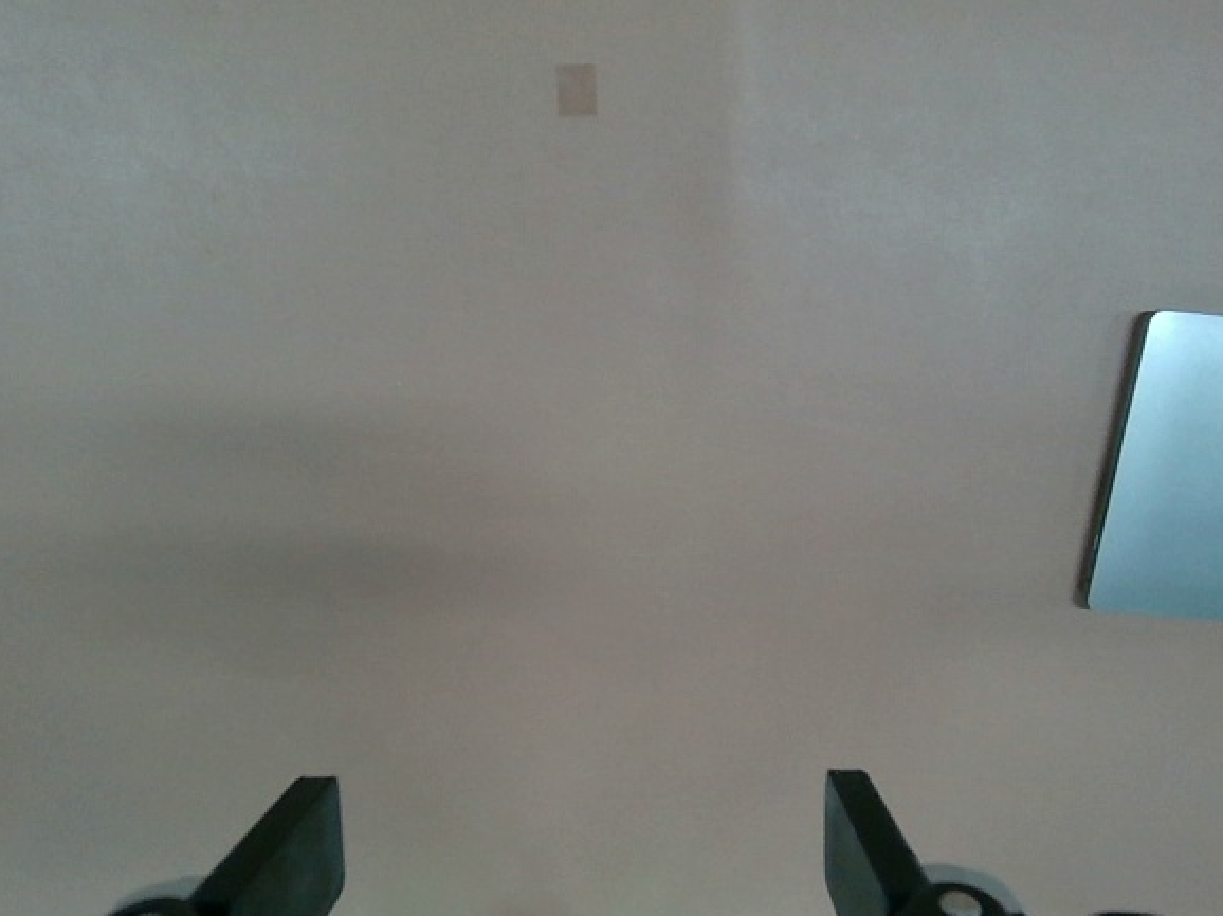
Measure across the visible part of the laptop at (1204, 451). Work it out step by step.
Physical size ≈ 21.2 cm
Endpoints: (1194, 615), (1213, 315)
Size in pixels = √((1213 - 1194)² + (615 - 315)²) = 301 px
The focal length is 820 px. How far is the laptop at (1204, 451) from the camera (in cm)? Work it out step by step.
Distance = focal length · physical size / size in pixels = 820 · 21.2 / 301 = 57.8 cm
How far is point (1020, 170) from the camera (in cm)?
51.5
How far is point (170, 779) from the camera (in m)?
0.60
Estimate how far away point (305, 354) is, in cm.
53.2
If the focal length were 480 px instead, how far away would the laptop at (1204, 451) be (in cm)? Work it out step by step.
Distance = focal length · physical size / size in pixels = 480 · 21.2 / 301 = 33.8 cm
